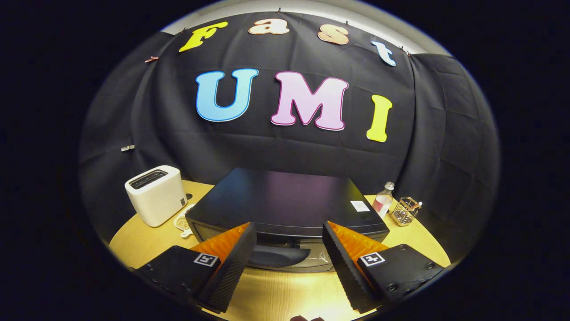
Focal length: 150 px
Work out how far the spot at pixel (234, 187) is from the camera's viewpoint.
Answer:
roughly 11 inches
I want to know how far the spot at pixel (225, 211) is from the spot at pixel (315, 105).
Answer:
roughly 25 inches
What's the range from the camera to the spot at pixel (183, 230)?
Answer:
roughly 12 inches
